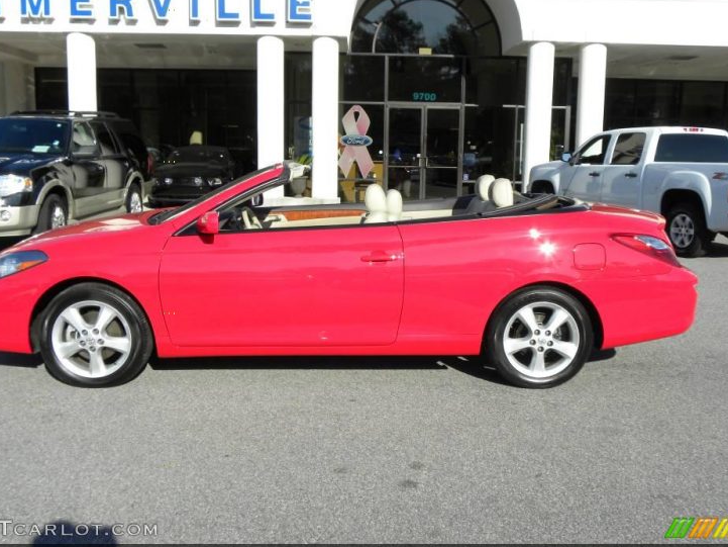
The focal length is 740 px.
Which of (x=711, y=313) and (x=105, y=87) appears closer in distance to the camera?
(x=711, y=313)

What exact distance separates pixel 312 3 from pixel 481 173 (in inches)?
252

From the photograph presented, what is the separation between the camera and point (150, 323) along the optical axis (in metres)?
4.90

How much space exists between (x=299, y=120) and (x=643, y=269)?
49.6ft

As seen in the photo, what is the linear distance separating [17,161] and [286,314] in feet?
24.1

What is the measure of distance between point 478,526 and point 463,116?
55.3ft

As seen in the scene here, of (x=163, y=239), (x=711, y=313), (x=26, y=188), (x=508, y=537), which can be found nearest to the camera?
(x=508, y=537)

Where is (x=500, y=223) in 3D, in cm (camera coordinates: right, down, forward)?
(92, -34, 503)

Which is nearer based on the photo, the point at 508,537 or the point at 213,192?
the point at 508,537

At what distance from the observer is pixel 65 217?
11.2m

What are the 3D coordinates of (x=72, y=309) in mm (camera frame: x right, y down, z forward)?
(-1912, 238, 4883)

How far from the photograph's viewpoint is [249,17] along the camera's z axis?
1617 centimetres

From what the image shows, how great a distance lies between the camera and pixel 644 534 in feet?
10.5

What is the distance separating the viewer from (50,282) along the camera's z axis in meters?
4.87

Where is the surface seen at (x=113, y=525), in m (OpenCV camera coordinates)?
(-1.09, 1.09, 3.26)

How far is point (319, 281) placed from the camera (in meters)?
4.83

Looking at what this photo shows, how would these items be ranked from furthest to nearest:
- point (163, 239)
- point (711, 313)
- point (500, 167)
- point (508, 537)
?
point (500, 167), point (711, 313), point (163, 239), point (508, 537)

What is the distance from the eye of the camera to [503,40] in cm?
1839

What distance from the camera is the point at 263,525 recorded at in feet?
10.7

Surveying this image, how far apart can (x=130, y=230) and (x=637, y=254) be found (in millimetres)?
3433

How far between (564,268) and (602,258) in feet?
0.91

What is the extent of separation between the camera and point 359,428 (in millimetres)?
4339

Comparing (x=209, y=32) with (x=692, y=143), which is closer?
(x=692, y=143)
